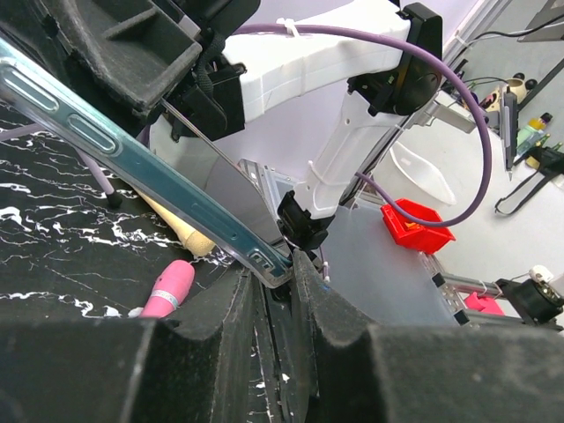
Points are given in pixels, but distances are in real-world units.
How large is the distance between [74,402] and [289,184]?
846mm

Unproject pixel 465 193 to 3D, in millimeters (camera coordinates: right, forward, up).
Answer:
(1243, 2241, 137)

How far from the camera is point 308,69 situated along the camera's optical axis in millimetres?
311

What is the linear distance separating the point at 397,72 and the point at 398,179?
86.4 centimetres

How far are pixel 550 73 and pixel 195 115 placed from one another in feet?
9.576

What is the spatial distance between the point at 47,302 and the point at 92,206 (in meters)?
0.173

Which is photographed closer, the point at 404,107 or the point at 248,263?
the point at 248,263

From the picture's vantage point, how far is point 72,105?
0.081m

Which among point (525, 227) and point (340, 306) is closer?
point (340, 306)

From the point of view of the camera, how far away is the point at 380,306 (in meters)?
0.699

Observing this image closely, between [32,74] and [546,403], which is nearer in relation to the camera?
[546,403]

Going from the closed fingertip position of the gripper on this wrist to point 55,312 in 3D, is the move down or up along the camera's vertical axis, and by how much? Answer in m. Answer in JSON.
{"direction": "down", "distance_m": 0.096}

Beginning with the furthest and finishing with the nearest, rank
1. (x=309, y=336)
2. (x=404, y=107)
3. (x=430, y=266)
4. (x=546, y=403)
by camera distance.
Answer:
1. (x=430, y=266)
2. (x=404, y=107)
3. (x=309, y=336)
4. (x=546, y=403)

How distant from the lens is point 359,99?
1.390ft

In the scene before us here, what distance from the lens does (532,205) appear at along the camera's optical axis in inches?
80.63

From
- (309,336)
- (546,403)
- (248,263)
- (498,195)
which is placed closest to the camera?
(546,403)

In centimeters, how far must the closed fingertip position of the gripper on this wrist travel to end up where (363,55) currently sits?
26.5

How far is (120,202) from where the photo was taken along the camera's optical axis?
0.557 m

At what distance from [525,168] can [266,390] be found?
2.354 m

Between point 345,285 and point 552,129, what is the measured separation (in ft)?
7.799

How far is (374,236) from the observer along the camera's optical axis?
889mm

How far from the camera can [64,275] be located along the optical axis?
43.3 cm

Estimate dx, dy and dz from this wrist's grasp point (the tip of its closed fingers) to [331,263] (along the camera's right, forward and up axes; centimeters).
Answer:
(11.9, 57.4, -8.4)

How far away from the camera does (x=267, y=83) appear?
293mm

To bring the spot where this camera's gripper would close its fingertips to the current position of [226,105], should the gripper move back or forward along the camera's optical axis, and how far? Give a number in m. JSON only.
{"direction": "forward", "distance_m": 0.133}

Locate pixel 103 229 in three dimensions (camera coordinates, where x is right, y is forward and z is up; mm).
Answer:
(-256, 511, -23)

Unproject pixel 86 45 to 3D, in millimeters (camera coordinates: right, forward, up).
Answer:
(-53, 96, 48)
